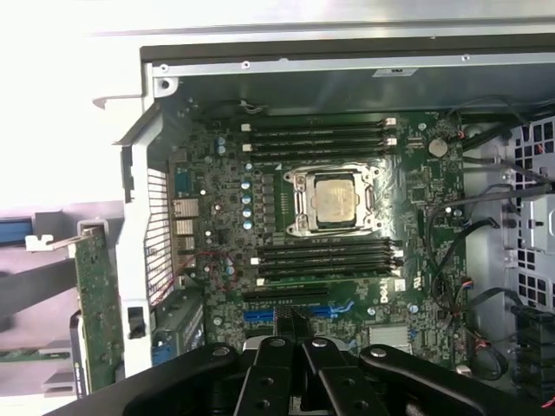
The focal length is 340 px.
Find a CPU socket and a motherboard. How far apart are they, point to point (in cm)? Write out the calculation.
CPU socket: at (334, 195), depth ≈ 35.3 cm
Motherboard: at (299, 211), depth ≈ 35.6 cm
Offset across the image ≈ 4.0 cm
Depth offset = 35.6 - 35.3 = 0.3 cm
Distance = √(offset across the image² + depth offset²) = √(4.0² + 0.3²) = 4.0 cm
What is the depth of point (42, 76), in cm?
36.8
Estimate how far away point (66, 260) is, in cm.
36.0
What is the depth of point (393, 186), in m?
0.362
